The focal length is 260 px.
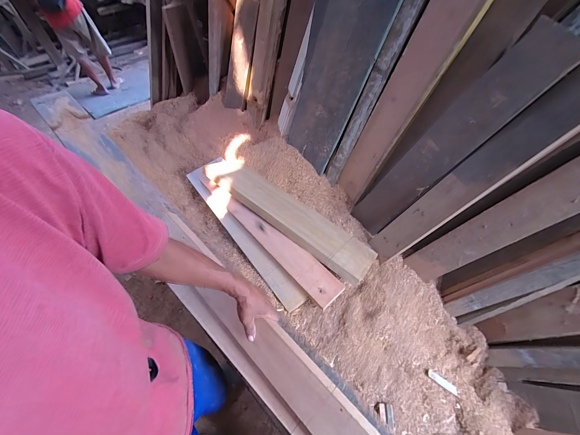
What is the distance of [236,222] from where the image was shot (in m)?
1.062

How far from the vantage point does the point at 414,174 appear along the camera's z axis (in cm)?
86.2

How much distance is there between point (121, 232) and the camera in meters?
0.333

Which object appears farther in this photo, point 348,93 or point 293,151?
point 293,151

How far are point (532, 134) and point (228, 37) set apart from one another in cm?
131.9

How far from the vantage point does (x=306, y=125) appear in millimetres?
1156

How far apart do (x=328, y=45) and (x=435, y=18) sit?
1.178 ft

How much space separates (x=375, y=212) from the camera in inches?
40.50

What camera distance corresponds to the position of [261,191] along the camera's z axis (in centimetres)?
111.5

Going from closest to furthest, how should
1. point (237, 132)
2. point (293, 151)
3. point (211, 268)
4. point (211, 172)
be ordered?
point (211, 268) → point (211, 172) → point (293, 151) → point (237, 132)

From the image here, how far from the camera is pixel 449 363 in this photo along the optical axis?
866 millimetres

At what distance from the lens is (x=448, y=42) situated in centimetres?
69.6

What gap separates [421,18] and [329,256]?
73.9 centimetres

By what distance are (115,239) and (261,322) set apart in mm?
390

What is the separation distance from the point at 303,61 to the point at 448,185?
817 millimetres

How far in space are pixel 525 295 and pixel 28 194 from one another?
1.068 m

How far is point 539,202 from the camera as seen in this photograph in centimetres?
64.4

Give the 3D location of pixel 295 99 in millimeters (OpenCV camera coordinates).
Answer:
(25, -555, 1201)

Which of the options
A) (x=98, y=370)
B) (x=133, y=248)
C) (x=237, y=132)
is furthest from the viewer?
(x=237, y=132)

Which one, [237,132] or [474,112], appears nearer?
[474,112]

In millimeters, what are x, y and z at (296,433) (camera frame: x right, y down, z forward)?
(13, 456, 542)

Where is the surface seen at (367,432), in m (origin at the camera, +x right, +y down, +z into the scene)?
(0.146, 0.404, 0.482)

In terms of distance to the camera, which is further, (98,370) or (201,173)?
(201,173)
